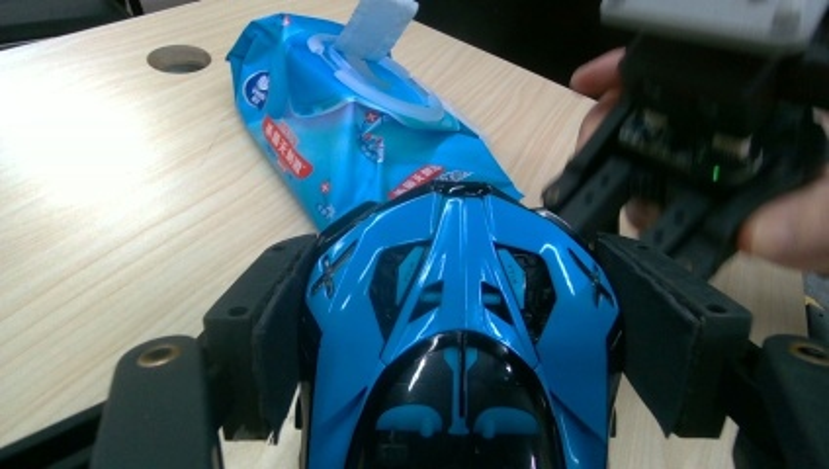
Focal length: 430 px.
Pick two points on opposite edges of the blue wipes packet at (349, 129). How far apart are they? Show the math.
True size ~ 11.0 cm
Edge pixels: (276, 170), (424, 88)
Apparent size = sqrt((424 - 276)**2 + (170 - 88)**2) = 169 px
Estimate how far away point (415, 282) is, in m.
0.08
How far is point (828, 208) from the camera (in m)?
0.13
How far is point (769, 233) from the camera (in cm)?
13.4
